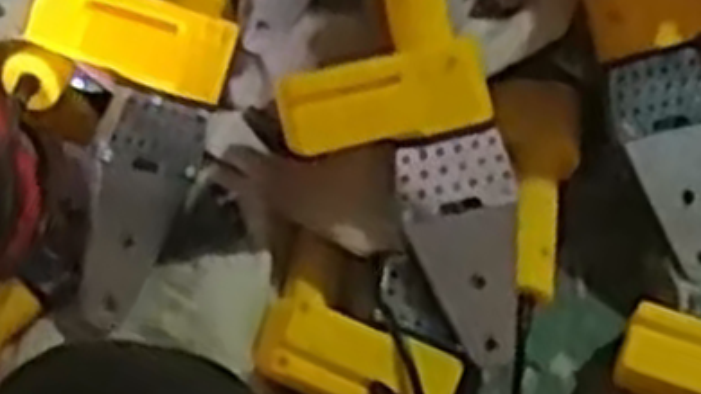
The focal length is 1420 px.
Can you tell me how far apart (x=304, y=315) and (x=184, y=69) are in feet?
0.489

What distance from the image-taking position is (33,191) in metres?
0.778

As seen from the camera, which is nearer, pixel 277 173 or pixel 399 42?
pixel 399 42

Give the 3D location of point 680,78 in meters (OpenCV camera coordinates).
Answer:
(0.197, -0.071, 0.852)

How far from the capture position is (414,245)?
81.3 cm

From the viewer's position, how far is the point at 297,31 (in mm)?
839

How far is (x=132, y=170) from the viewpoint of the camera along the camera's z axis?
794mm

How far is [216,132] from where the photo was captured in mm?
828

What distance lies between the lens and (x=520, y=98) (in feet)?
2.912

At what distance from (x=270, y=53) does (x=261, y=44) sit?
12mm

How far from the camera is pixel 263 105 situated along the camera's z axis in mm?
846

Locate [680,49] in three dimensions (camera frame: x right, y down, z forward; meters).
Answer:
(0.196, -0.088, 0.847)

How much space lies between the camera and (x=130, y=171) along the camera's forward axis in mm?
793

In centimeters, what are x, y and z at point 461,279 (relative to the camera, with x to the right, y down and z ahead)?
(6.3, 4.7, 81.4)

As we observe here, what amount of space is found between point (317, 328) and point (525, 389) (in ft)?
0.510

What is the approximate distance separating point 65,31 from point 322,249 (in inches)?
8.53

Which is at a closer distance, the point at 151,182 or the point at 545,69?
the point at 151,182

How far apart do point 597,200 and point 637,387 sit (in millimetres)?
120

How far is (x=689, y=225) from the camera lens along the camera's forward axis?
2.799ft

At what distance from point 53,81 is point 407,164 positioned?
201 millimetres
